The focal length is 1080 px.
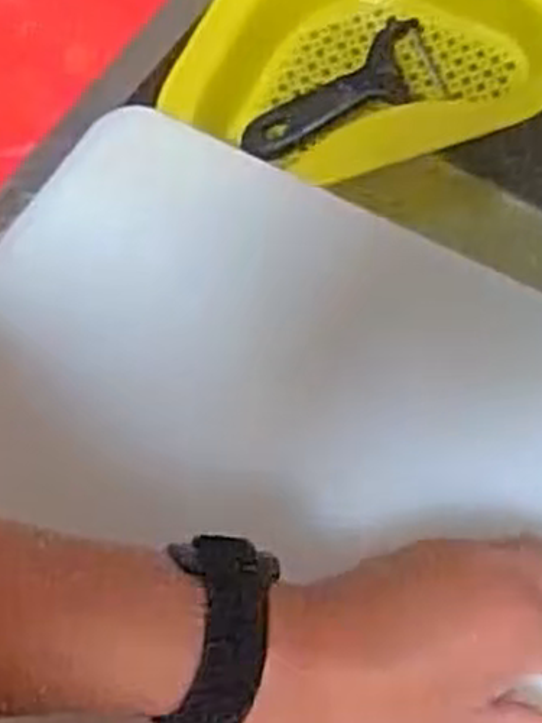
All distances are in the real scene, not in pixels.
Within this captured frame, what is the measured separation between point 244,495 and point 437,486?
8.5 centimetres

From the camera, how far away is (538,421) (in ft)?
1.545

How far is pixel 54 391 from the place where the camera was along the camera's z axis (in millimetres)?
527

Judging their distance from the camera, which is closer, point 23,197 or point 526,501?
point 526,501

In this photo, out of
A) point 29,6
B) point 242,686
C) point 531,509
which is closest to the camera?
point 242,686

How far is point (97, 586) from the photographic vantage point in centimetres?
35.2

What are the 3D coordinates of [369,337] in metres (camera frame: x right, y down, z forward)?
(0.045, -0.011, 0.497)

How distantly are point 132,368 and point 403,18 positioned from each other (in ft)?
0.863

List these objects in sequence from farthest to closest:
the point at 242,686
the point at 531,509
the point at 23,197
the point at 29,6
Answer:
the point at 29,6 → the point at 23,197 → the point at 531,509 → the point at 242,686

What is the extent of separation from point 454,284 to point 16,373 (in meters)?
0.212

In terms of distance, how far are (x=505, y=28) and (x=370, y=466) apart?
0.898ft

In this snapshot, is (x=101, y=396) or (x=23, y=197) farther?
(x=23, y=197)

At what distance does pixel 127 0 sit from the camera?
84.4 cm

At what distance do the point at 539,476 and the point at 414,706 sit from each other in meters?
0.130

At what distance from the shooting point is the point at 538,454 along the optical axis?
0.468 metres

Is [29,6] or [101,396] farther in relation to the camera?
[29,6]

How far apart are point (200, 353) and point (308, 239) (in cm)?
7.5

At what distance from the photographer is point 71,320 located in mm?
540

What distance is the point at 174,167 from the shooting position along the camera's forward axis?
0.558 metres

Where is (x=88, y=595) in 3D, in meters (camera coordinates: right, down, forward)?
(-0.056, 0.072, 0.349)

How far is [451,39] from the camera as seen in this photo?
1.998 ft

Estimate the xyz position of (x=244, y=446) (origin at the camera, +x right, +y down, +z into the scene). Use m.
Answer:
(-0.011, 0.038, 0.497)

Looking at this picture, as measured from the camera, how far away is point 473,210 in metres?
0.754
